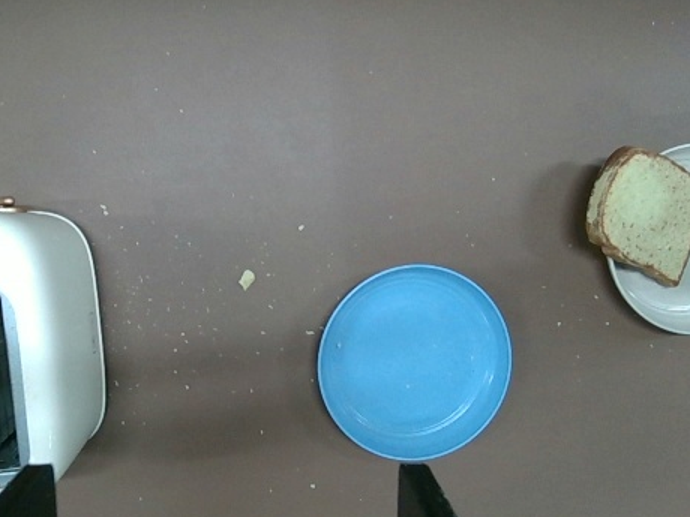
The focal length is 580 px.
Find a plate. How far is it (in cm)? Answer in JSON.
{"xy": [416, 343], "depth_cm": 59.3}
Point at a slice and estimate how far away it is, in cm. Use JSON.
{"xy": [648, 204], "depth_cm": 56.1}
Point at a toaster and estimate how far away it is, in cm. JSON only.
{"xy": [6, 268], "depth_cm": 41.0}
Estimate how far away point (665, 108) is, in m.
0.606
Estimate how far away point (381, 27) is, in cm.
58.1
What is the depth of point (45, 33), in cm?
55.8
